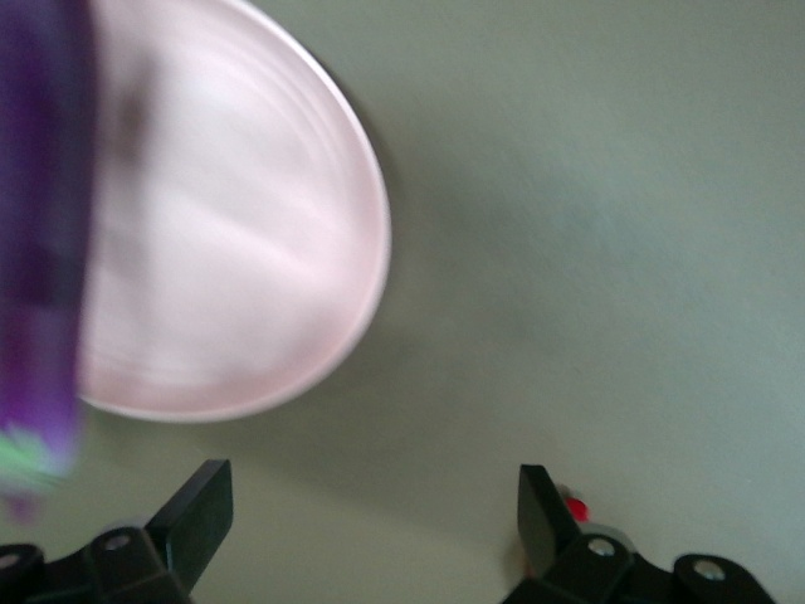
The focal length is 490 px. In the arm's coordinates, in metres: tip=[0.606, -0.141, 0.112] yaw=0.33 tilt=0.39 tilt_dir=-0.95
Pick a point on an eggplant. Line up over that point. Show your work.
Eggplant: at (48, 69)
Spot straight below the gripper: (360, 328)
Gap right in the picture ≈ -0.107 m
Gap up in the picture ≈ 0.131 m
Picture right, in the arm's axes = (cos(yaw), sin(yaw)) = (cos(0.33), sin(0.33)) = (0.946, 0.324)
Picture up, in the arm's axes = (-sin(yaw), cos(yaw)) = (-0.324, 0.946)
Move = gap right · picture right + gap up · picture up = -0.107 · (0.946, 0.324) + 0.131 · (-0.324, 0.946) = (-0.144, 0.089) m
Goal = tip + move = (0.606, -0.141) + (-0.144, 0.089) = (0.462, -0.052) m
Length of the move = √((-0.144)² + 0.089²) = 0.169 m
Already lined up (within 0.02 m)? 0.169 ≥ 0.02, so no
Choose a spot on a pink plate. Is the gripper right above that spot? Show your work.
Pink plate: at (239, 267)
Spot straight below the gripper: (360, 328)
Gap right in the picture ≈ -0.057 m
Gap up in the picture ≈ 0.043 m
Picture right, in the arm's axes = (cos(yaw), sin(yaw)) = (cos(0.33), sin(0.33)) = (0.946, 0.324)
Picture up, in the arm's axes = (-sin(yaw), cos(yaw)) = (-0.324, 0.946)
Move = gap right · picture right + gap up · picture up = -0.057 · (0.946, 0.324) + 0.043 · (-0.324, 0.946) = (-0.068, 0.022) m
Goal = tip + move = (0.606, -0.141) + (-0.068, 0.022) = (0.538, -0.119) m
Length of the move = √((-0.068)² + 0.022²) = 0.071 m
Lined up (within 0.02 m)? 0.071 ≥ 0.02, so no
